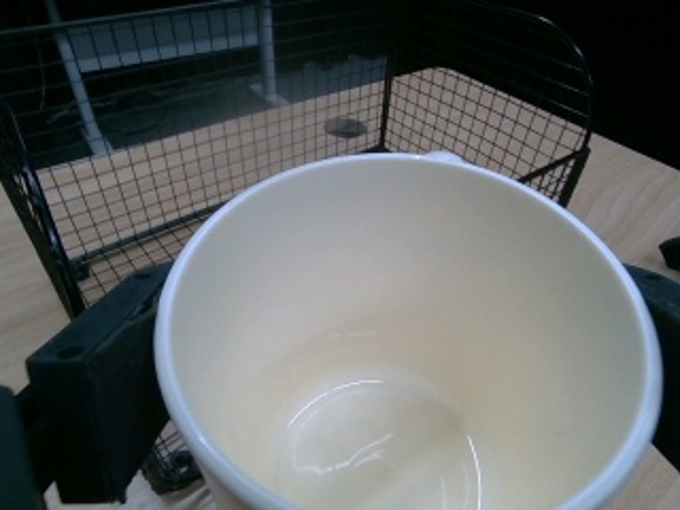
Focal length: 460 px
For this image, determine the depth of the basket @ <213, 139>. A rough figure will do. Say it as you would aloud. It may not be in the frame, in which case answer not visible.

twenty inches

Does the point at <311, 141> lie beyond 29 inches of the camera? (Y/N)

N

